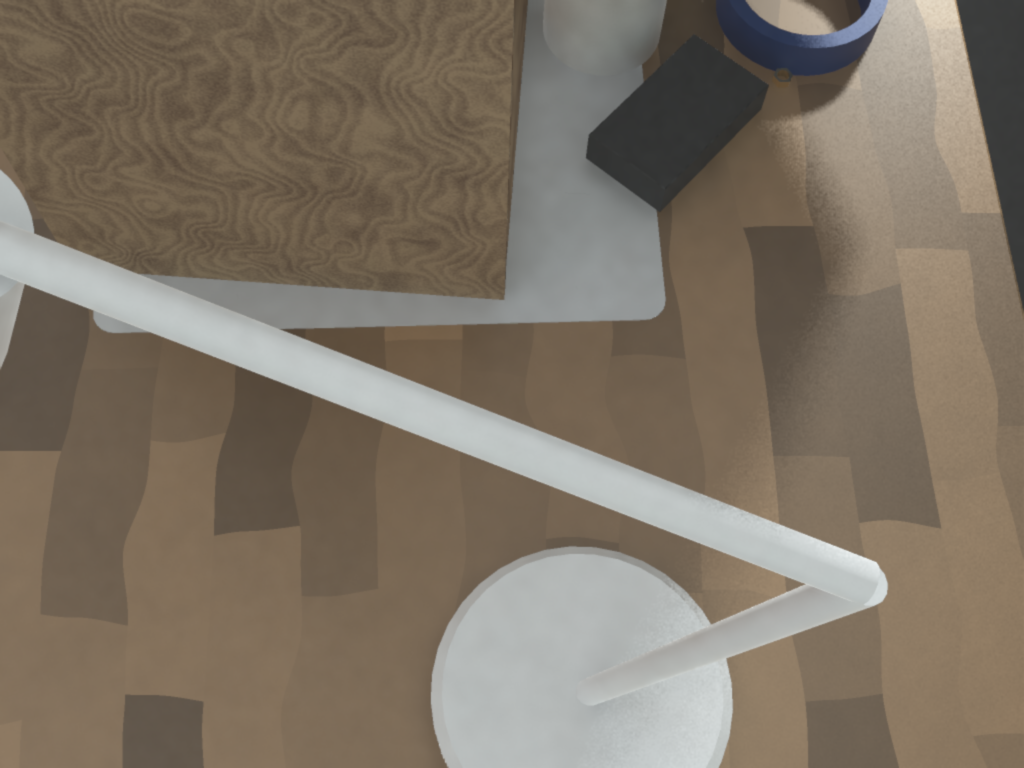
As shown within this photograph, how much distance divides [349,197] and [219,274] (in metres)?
0.111

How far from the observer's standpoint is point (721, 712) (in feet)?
1.794

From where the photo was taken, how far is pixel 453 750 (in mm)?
538

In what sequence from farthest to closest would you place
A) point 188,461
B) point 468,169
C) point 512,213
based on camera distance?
point 512,213, point 188,461, point 468,169

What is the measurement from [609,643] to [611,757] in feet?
0.161

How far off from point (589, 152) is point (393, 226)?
0.141 metres

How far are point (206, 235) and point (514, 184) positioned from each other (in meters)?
0.168

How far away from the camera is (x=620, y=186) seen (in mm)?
679

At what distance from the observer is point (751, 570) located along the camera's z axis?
0.592m

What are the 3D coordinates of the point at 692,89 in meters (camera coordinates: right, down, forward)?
(0.097, -0.159, 0.678)

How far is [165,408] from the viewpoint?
0.620 metres

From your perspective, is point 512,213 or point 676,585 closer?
point 676,585

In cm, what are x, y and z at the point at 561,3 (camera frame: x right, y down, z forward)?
(2.7, -20.4, 67.3)

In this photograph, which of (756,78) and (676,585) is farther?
(756,78)

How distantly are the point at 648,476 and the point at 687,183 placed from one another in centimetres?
38.8

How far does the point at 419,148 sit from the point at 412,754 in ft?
0.866

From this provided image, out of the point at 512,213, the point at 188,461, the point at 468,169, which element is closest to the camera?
the point at 468,169

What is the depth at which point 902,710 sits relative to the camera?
567 millimetres

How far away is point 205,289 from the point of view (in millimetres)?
647

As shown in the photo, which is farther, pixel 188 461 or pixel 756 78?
pixel 756 78

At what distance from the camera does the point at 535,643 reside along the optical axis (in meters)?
0.558

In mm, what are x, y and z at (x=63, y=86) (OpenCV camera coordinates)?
(-182, -121, 509)

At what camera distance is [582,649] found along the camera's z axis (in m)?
0.557
